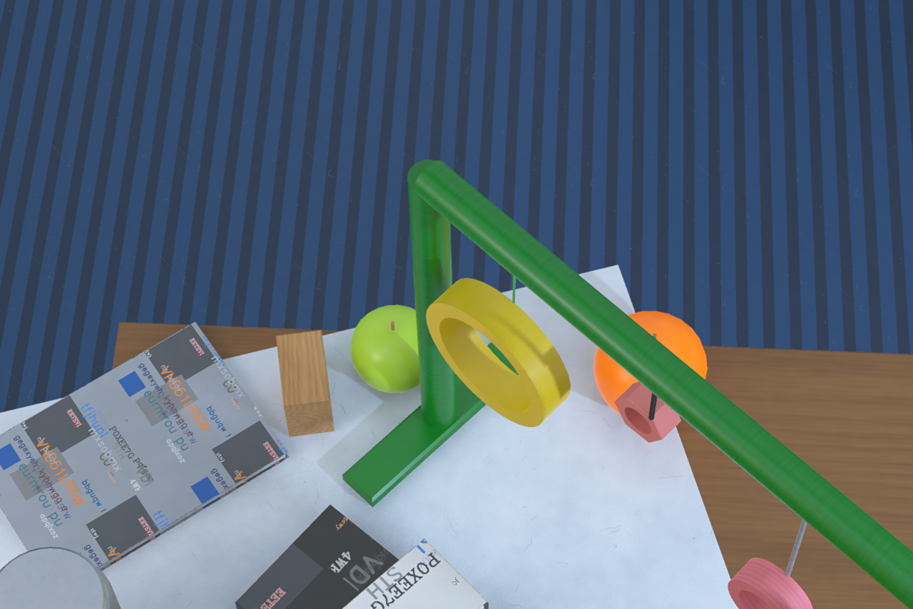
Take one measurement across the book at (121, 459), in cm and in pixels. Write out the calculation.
Actual size ~ 18.6 cm
Edge pixels: (12, 526), (241, 387)
Size in the image = sqrt((241 - 12)**2 + (526 - 387)**2) = 268 px
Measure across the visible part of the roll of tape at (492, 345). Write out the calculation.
Actual size ~ 9.7 cm
Edge pixels: (443, 293), (554, 411)
Size in the image = sqrt((554 - 443)**2 + (411 - 293)**2) = 162 px
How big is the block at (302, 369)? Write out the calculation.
Actual size ~ 7.3 cm
Edge pixels: (298, 332), (310, 433)
Size in the image = sqrt((310 - 298)**2 + (433 - 332)**2) = 102 px
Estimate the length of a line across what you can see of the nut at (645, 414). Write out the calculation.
Actual size ~ 3.5 cm
Edge pixels: (621, 394), (668, 433)
Size in the image = sqrt((668 - 621)**2 + (433 - 394)**2) = 61 px
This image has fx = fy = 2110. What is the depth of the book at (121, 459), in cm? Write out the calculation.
Depth = focal length * actual size / size in the image = 2110 * 18.6 / 268 = 146.4 cm
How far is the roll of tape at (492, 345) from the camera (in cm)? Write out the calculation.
Depth = focal length * actual size / size in the image = 2110 * 9.7 / 162 = 126.3 cm
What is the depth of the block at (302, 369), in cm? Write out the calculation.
Depth = focal length * actual size / size in the image = 2110 * 7.3 / 102 = 151.0 cm
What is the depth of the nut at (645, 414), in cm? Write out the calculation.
Depth = focal length * actual size / size in the image = 2110 * 3.5 / 61 = 121.1 cm
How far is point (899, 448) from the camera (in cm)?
148.5
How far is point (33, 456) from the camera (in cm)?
148.0
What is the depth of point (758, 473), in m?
1.124
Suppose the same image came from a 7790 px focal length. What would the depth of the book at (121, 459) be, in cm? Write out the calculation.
Depth = focal length * actual size / size in the image = 7790 * 18.6 / 268 = 540.6 cm
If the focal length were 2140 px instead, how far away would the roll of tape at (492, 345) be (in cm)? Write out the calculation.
Depth = focal length * actual size / size in the image = 2140 * 9.7 / 162 = 128.1 cm
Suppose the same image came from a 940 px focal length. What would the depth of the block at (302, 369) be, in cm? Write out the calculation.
Depth = focal length * actual size / size in the image = 940 * 7.3 / 102 = 67.3 cm
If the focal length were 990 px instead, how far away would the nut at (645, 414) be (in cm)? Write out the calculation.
Depth = focal length * actual size / size in the image = 990 * 3.5 / 61 = 56.8 cm
